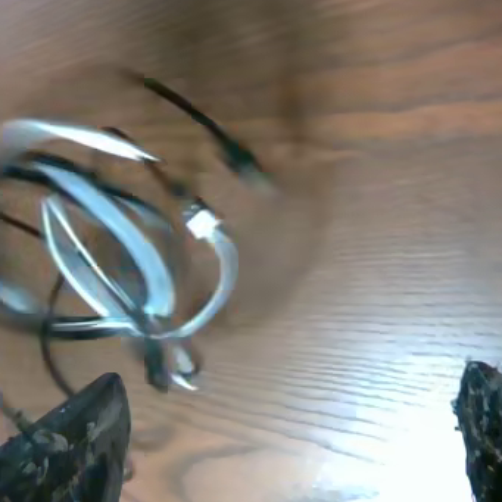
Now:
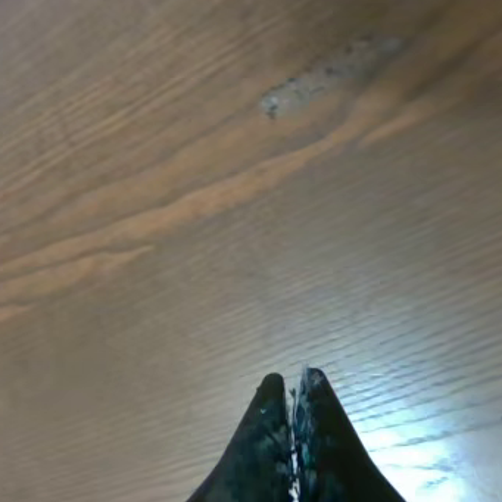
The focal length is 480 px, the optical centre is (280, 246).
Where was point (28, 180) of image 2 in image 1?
[249, 43]
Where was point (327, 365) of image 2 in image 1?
out of view
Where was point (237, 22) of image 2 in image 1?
out of view
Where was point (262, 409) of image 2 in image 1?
on the gripper
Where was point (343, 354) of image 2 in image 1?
out of view
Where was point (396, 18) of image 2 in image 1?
out of view
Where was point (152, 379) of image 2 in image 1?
[314, 290]
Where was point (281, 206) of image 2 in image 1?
out of view
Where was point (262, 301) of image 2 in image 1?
[469, 253]
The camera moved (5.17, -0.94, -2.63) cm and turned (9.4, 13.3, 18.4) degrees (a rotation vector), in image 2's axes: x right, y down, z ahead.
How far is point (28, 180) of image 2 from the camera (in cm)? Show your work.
Same point in image 1: (249, 43)
Lens distortion: small
Without the rotation = (249, 43) rotated by (-9.4, -13.3, -18.4) degrees = (88, 159)
Parallax in x = 88 - 28 = 60 px
Pixels from centre = 88 - 280 = -192 px
Depth = (focal length * move right - pixels from centre * move ahead) / parallax = (480 * 5.17 - (-192) * (-2.63)) / 60 = (2481.6 - 504.96) / 60 = 1976.64 / 60 = 32.9 cm
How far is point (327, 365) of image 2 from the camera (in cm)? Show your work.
Same point in image 1: out of view, so can't triangulate
Depth by eye ~ 27.1 cm
